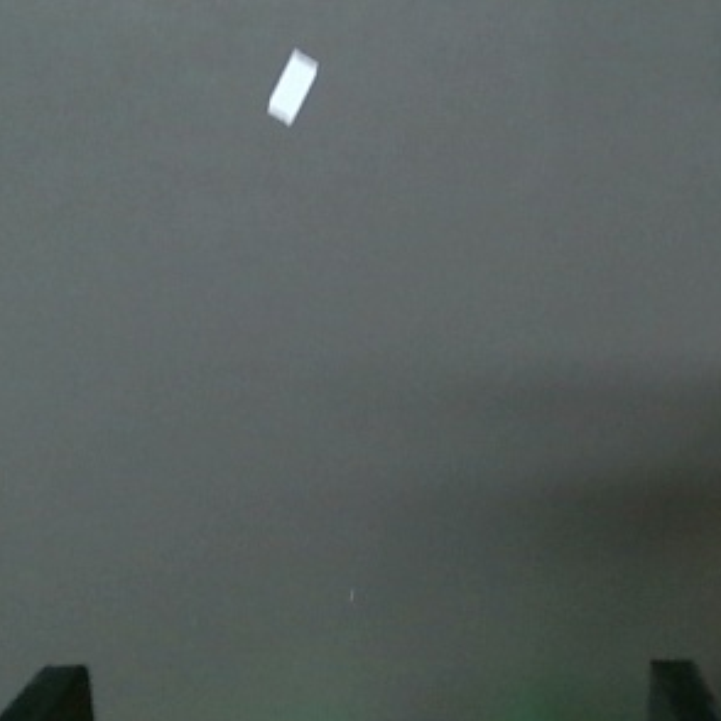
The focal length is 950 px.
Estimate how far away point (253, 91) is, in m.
0.59
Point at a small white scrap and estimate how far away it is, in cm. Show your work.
Pixel: (293, 87)
Opposite edges: (275, 121), (308, 55)
Size in the image = sqrt((308 - 275)**2 + (121 - 55)**2) = 74 px
True size ~ 4.5 cm
Depth = focal length * true size / size in the image = 950 * 4.5 / 74 = 57.8 cm
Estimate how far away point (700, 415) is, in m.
0.65
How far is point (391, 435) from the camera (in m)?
0.66
